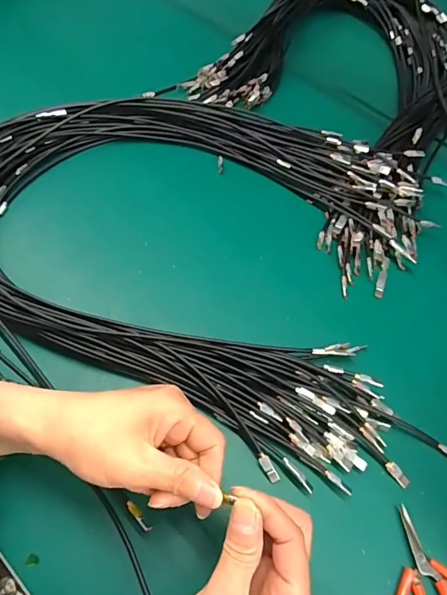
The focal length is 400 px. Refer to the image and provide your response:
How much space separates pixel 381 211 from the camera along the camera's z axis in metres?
0.45

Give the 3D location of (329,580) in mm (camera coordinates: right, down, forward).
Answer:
(77, 206, 286)

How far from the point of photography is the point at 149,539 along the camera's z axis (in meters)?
0.29

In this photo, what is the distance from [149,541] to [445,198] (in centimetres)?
49.5

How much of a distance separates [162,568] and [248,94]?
54.9 cm

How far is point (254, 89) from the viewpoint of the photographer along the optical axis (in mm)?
550

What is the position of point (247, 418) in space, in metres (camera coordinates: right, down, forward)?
(0.020, 0.101, 0.328)

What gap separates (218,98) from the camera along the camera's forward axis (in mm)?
542

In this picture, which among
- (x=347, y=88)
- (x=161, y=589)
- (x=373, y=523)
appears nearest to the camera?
(x=161, y=589)

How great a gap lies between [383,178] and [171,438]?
0.38 metres

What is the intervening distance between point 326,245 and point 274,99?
0.856ft

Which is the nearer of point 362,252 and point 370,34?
point 362,252

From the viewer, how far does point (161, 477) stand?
220mm

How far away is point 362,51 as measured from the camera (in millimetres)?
638

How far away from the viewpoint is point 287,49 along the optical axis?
596 millimetres

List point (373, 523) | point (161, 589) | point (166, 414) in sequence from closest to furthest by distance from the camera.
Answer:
point (166, 414) < point (161, 589) < point (373, 523)

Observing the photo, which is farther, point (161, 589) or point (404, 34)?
point (404, 34)

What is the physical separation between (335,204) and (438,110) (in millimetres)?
218

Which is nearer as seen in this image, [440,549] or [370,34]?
[440,549]

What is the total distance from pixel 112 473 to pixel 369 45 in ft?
2.35

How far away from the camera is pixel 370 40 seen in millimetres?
650

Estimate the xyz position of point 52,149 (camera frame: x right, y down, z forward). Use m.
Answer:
(-0.203, -0.175, 0.472)

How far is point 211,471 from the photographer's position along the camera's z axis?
0.24 m
